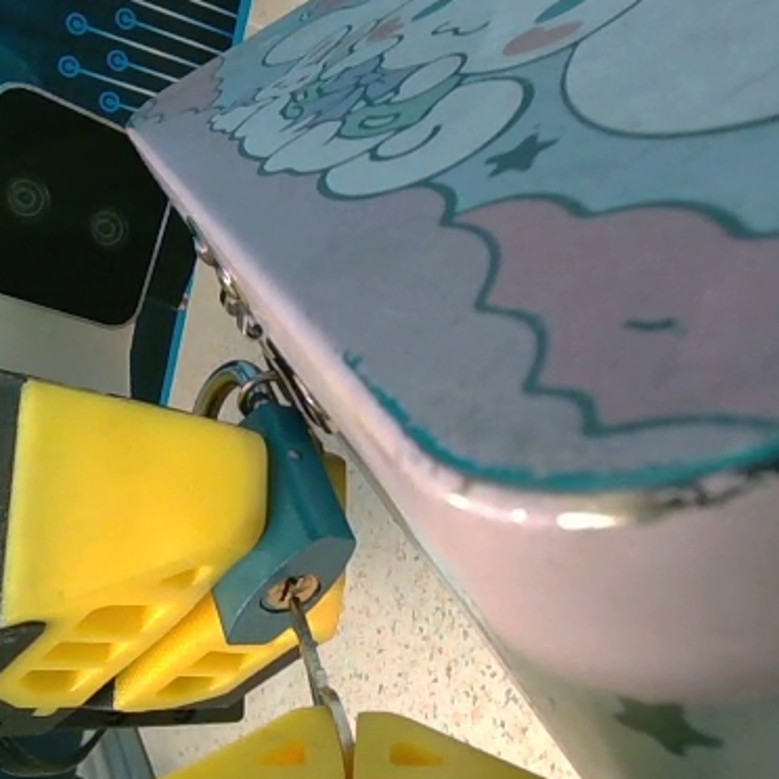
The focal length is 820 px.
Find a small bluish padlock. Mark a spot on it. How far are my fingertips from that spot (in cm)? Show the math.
Where the fingertips would meet: at (352, 754), depth ≈ 9.3 cm
Small bluish padlock: at (298, 558), depth ≈ 10.6 cm
Ahead = object depth - fingertip depth = 10.6 - 9.3 = 1.3 cm
Right of the fingertips ≈ -0.7 cm
Down from the fingertips ≈ -2.1 cm
Total distance = sqrt(ahead^2 + right^2 + down^2) = sqrt(1.3^2 + (-0.7)^2 + (-2.1)^2) = 2.6 cm
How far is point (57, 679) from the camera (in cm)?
13.1
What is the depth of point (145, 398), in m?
0.794
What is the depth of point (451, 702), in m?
0.273
